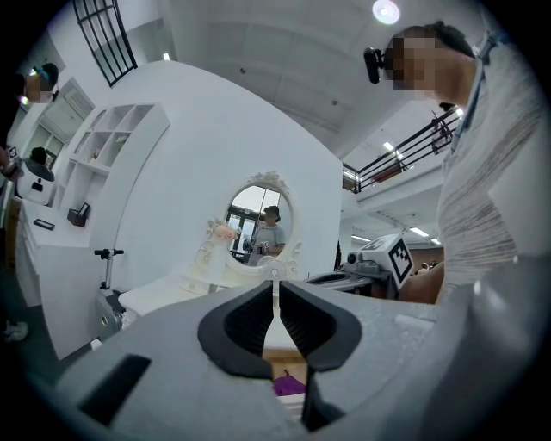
(1) Work out how far pixel <159, 234> is from pixel <291, 264>. Give it in cm. Reply in plain English.
Solution: 90.5 centimeters or so.
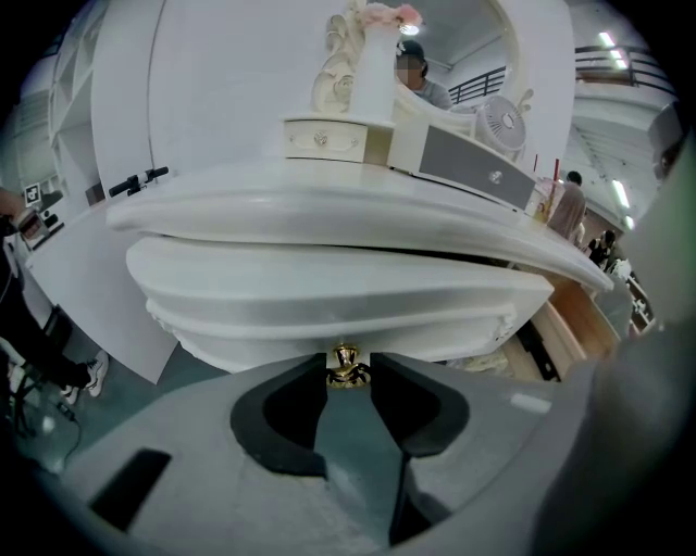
(2) Work out how far the drawer near <327, 299> is from the white dressing table near <327, 212>. Give it in cm. Reply in plain English.
Solution: 4.6 centimeters or so.
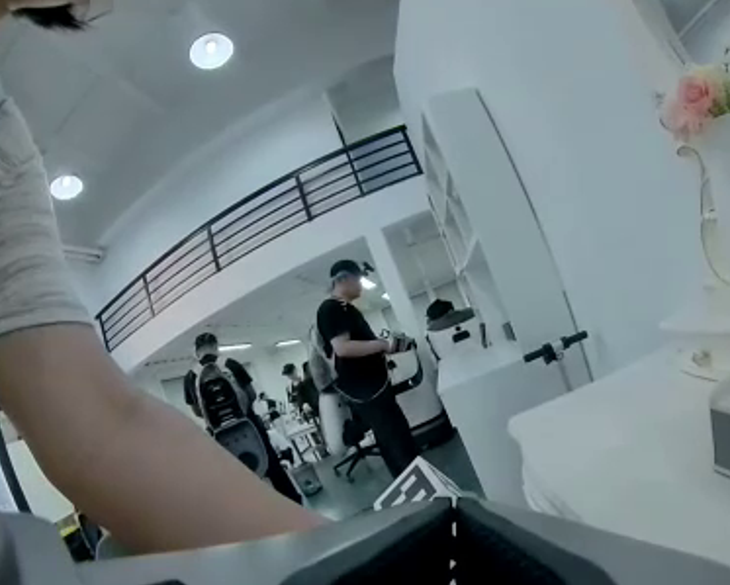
(3) Work out how far pixel <488, 388> is from pixel <212, 182>. Give it in cm. Reply in plain English.
Solution: 485.9 centimeters or so.
